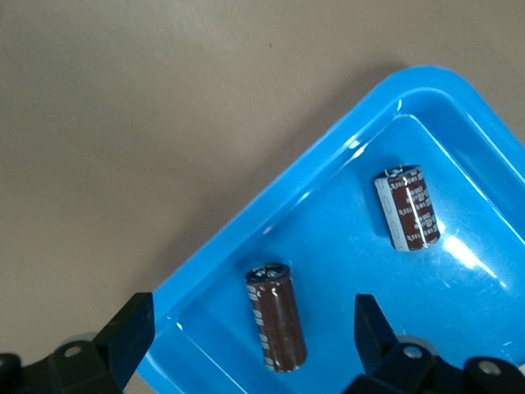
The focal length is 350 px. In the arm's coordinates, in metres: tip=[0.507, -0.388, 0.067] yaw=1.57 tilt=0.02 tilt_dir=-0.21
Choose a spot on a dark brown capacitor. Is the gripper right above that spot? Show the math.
Dark brown capacitor: at (270, 288)
Where the gripper would land: (260, 269)
Error right in the picture ≈ 0.006 m
Error up in the picture ≈ -0.007 m
Picture right, in the arm's axes = (cos(yaw), sin(yaw)) = (cos(1.57), sin(1.57)) = (0.001, 1.000)
Picture up, in the arm's axes = (-sin(yaw), cos(yaw)) = (-1.000, 0.001)
Move = error right × picture right + error up × picture up = 0.006 × (0.001, 1.000) + (-0.007) × (-1.000, 0.001) = (0.007, 0.006) m
New position = tip + move = (0.507, -0.388) + (0.007, 0.006) = (0.514, -0.382) m
Distance to move = √(0.007² + 0.006²) = 0.009 m
Lined up (within 0.02 m)? 0.009 < 0.02, so yes
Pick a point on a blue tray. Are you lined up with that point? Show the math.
Blue tray: at (478, 294)
Where the gripper would land: (260, 269)
Error right in the picture ≈ 0.147 m
Error up in the picture ≈ -0.025 m
Picture right, in the arm's axes = (cos(yaw), sin(yaw)) = (cos(1.57), sin(1.57)) = (0.001, 1.000)
Picture up, in the arm's axes = (-sin(yaw), cos(yaw)) = (-1.000, 0.001)
Move = error right × picture right + error up × picture up = 0.147 × (0.001, 1.000) + (-0.025) × (-1.000, 0.001) = (0.025, 0.147) m
New position = tip + move = (0.507, -0.388) + (0.025, 0.147) = (0.532, -0.241) m
Distance to move = √(0.025² + 0.147²) = 0.149 m
Lined up (within 0.02 m)? 0.149 ≥ 0.02, so no
